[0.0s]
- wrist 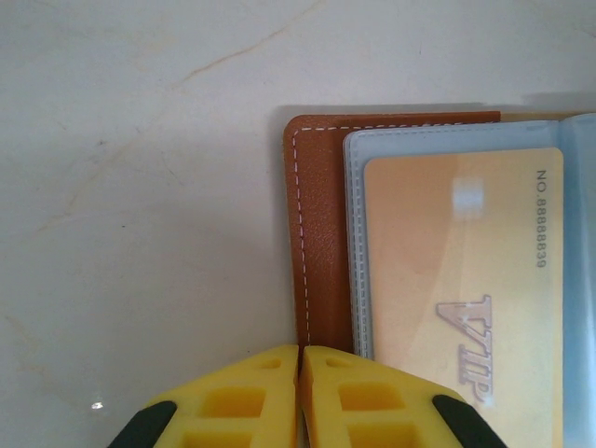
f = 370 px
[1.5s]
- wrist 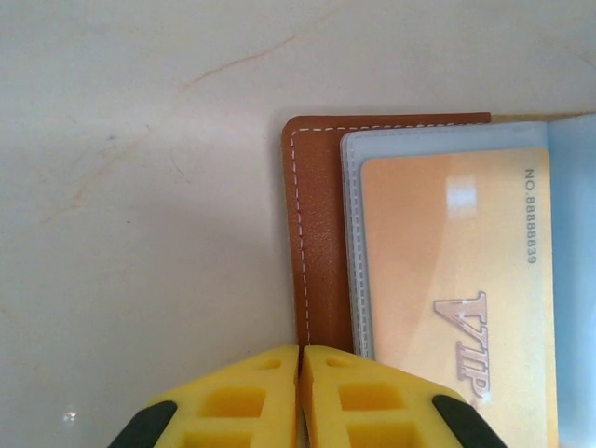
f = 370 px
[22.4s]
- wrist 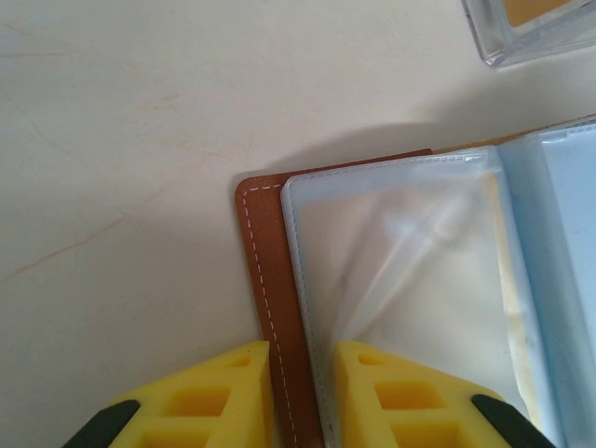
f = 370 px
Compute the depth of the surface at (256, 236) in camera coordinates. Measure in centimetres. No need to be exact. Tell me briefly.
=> Maybe 9 centimetres.
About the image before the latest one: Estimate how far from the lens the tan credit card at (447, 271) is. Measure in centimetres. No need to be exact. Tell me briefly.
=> The tan credit card at (447, 271) sits about 9 centimetres away.
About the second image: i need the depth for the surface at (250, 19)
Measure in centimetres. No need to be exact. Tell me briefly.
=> 8 centimetres or so.
